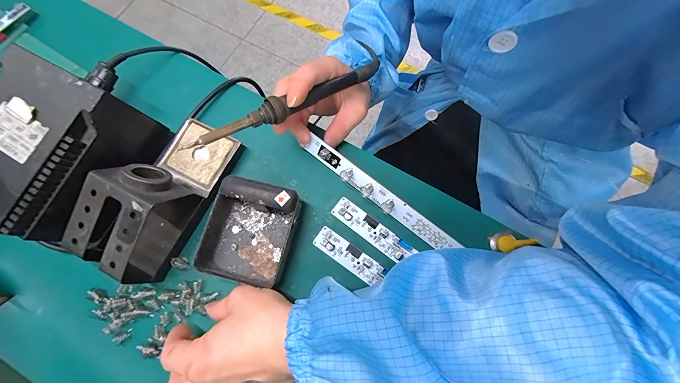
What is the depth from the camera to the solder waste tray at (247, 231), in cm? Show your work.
Edges: (263, 183), (233, 280)
True size across the view ≈ 9.8 cm
Apparent size = √((263 - 233)² + (280 - 183)²) = 102 px
Focal length ≈ 290 px
Distance from the camera = focal length · true size / apparent size = 290 · 9.8 / 102 = 27.9 cm
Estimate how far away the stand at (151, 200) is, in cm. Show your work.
Edges: (194, 119), (100, 270)
True size across the view ≈ 16.8 cm
Apparent size = √((194 - 100)² + (270 - 119)²) = 178 px
Distance from the camera = focal length · true size / apparent size = 290 · 16.8 / 178 = 27.4 cm
